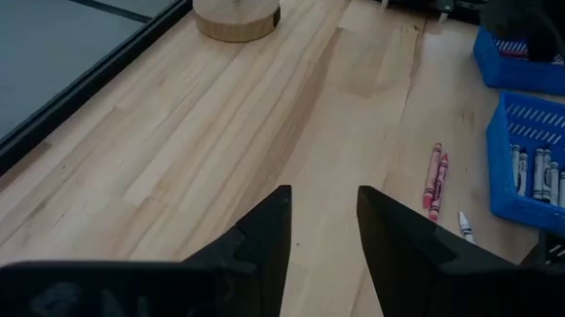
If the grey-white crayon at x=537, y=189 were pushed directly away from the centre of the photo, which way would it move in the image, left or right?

right

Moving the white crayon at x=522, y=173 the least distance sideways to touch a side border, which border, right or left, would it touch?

right

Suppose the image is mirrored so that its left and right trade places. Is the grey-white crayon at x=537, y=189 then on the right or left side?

left

